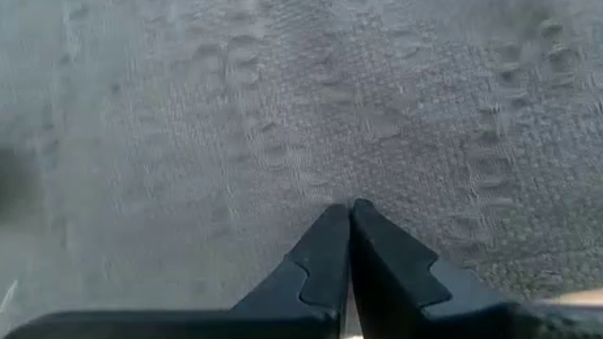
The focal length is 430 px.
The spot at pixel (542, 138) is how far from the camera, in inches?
The spot at pixel (542, 138) sits about 3.8 inches away.
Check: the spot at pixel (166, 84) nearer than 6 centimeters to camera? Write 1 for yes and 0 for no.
0
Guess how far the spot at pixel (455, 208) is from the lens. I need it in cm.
Approximately 10.2 centimeters.
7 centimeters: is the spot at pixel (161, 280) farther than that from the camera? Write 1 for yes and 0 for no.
1
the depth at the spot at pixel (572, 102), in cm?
I'd say 9.3 centimeters.
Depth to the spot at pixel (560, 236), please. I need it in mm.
Close to 95 millimeters.
